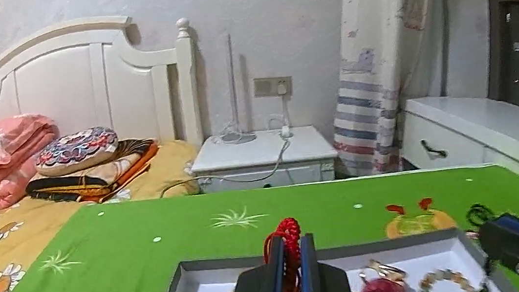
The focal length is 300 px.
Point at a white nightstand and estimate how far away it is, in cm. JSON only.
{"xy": [308, 161], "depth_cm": 105.5}
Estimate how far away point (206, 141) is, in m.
1.312
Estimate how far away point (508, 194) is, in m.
0.395
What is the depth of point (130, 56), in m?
1.151
